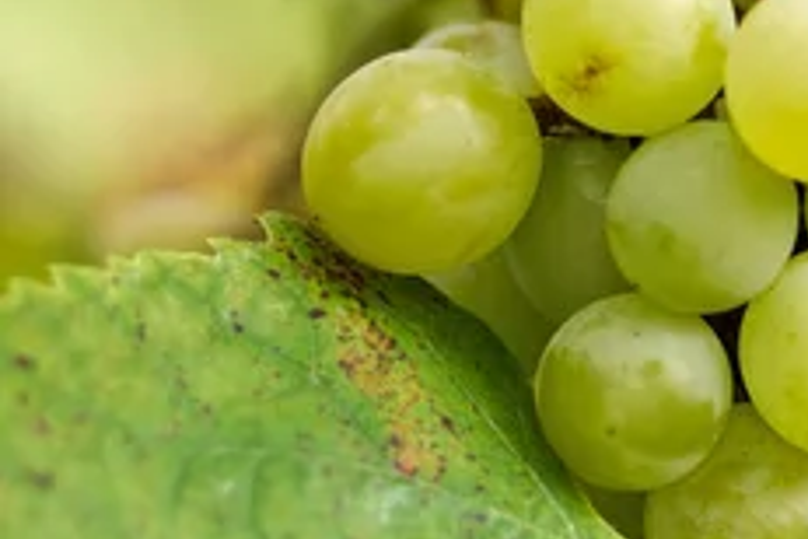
Query: In the real world, how wide is the green grape seen at [421, 162]?
Result: 17mm
Query: What's the spatial distance between the green grape seen at [421, 162] and the grape cluster seen at [736, 159]?
Result: 23mm
Query: Looking at this photo, what's the depth of the grape cluster seen at [736, 159]?
Result: 254mm
